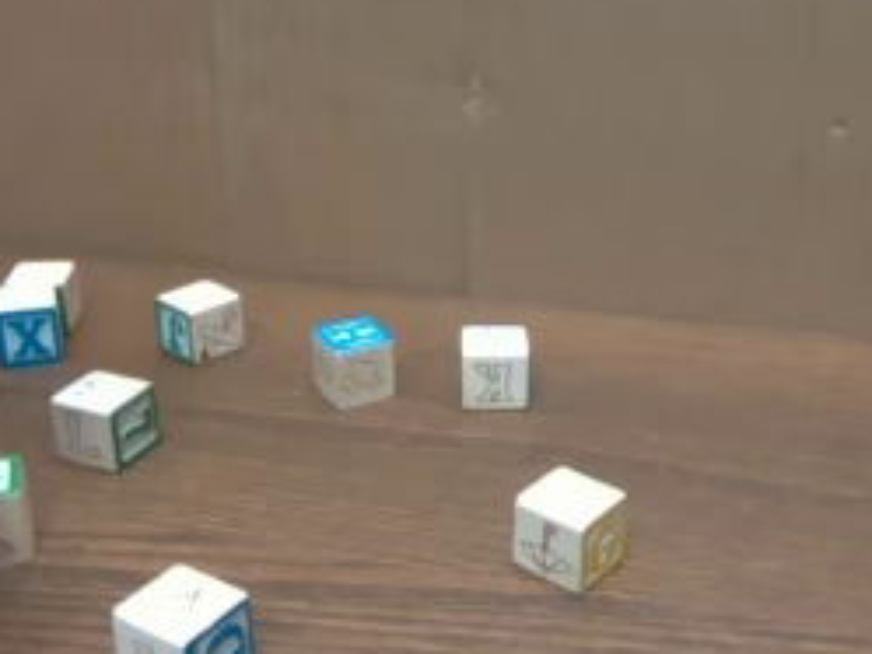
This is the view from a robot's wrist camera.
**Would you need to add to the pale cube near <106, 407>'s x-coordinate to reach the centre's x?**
yes

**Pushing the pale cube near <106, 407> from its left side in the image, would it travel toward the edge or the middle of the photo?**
the middle

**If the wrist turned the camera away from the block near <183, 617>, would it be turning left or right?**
right

